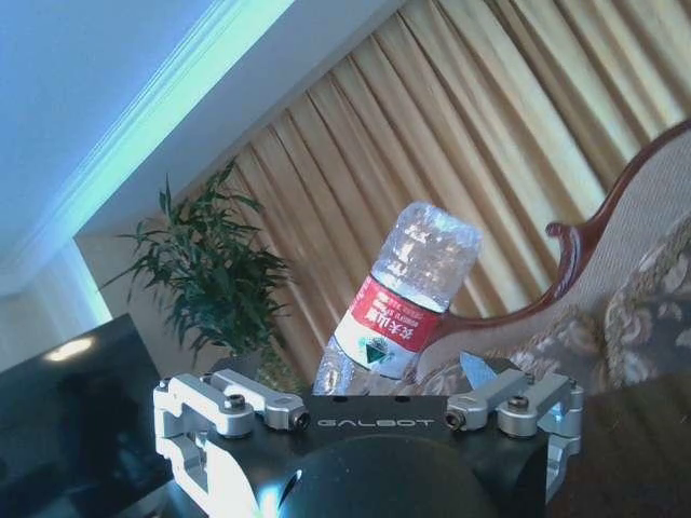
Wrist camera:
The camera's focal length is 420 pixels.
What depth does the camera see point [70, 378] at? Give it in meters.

~2.264 meters.

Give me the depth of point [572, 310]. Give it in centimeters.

~152.5 centimeters.

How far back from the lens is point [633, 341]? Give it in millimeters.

~1317 millimeters.

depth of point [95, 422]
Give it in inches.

~88.2 inches.

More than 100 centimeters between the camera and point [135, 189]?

Yes.

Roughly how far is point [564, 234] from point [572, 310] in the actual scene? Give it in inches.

~12.5 inches.

